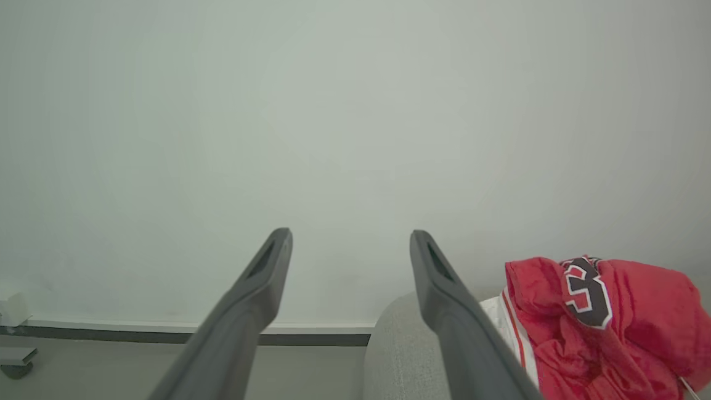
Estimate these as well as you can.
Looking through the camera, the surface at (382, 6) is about 54.3 cm away.
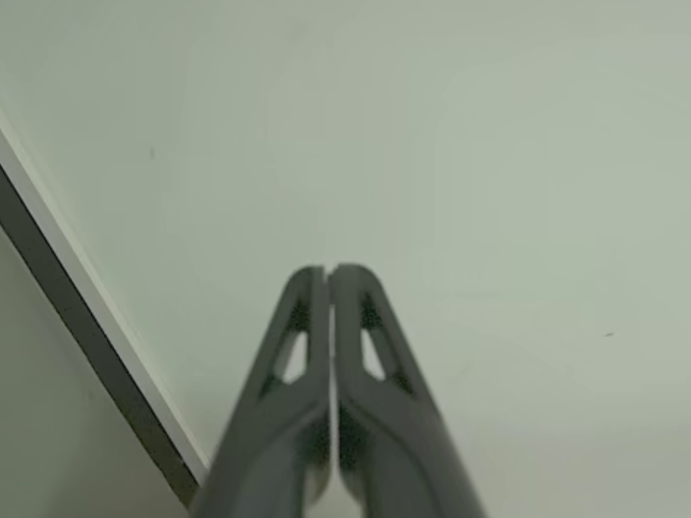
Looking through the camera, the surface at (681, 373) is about 81.6 cm away.
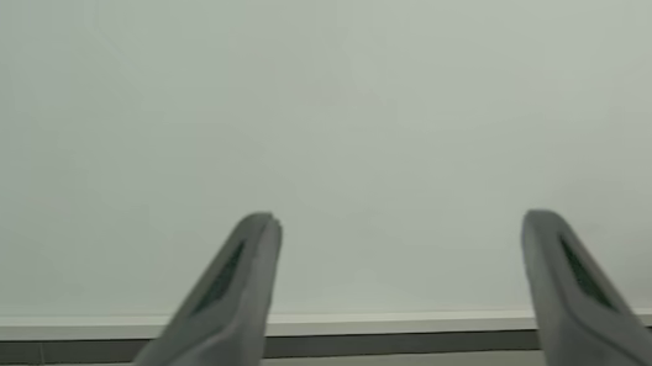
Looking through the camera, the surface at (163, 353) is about 7.9 cm away.
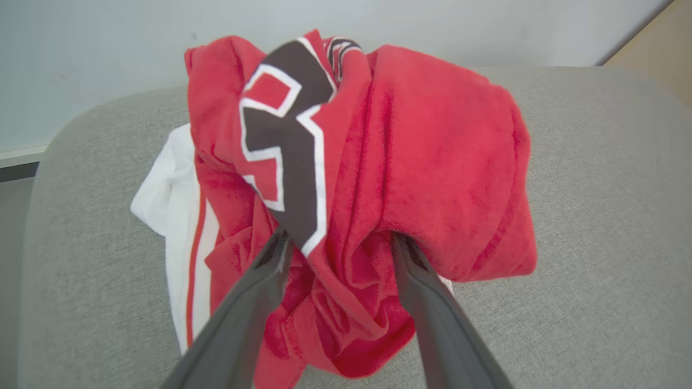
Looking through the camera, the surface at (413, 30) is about 45.2 cm away.
